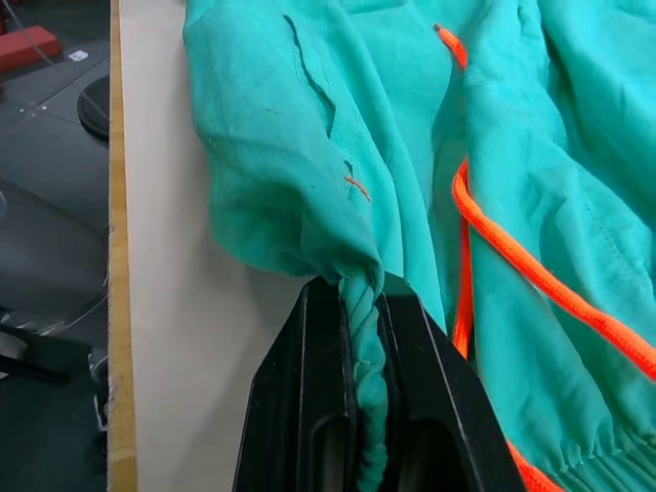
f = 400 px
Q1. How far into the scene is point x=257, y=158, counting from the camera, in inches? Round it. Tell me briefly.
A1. It's roughly 3 inches from the lens.

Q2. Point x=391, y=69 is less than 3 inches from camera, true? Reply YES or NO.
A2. NO

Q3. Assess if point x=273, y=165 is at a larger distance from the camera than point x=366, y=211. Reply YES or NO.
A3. NO

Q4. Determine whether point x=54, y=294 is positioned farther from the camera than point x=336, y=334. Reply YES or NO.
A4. YES

